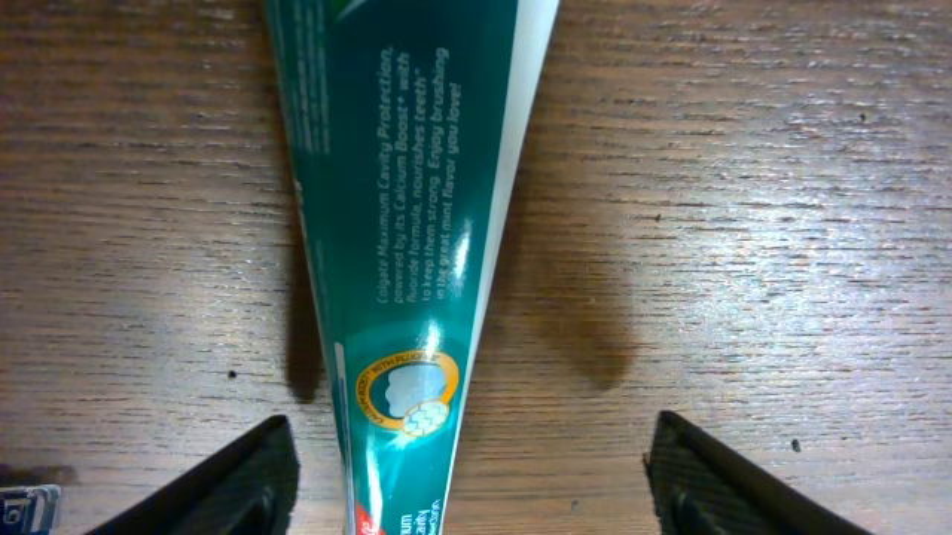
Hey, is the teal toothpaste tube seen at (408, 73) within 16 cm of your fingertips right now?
yes
